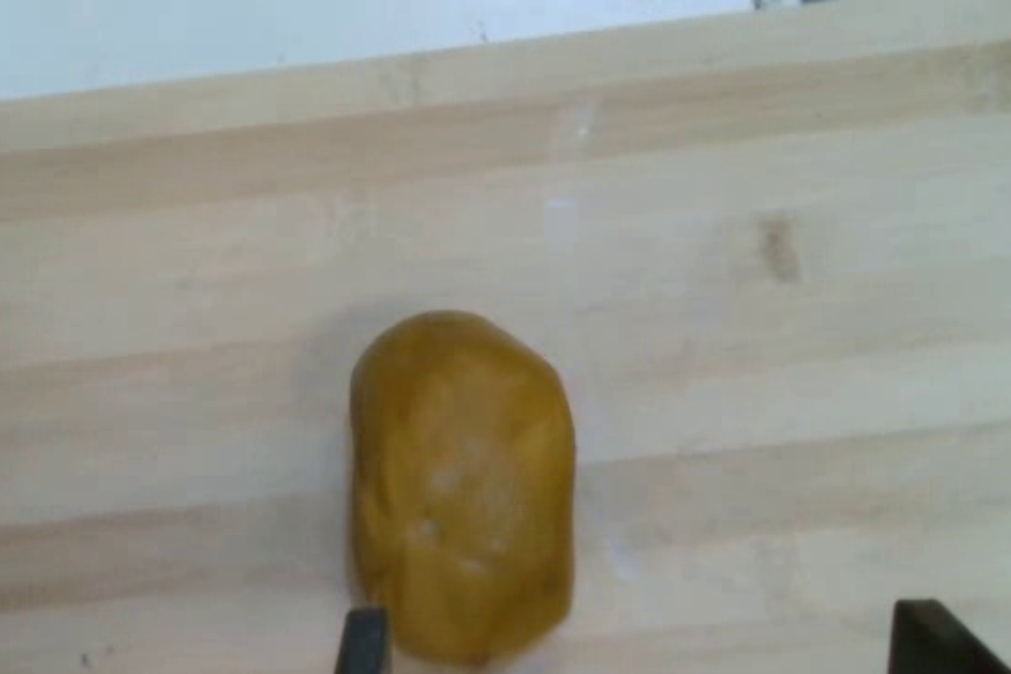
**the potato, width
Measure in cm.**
approx. 5.5 centimetres

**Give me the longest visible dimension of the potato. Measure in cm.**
approx. 9.2 centimetres

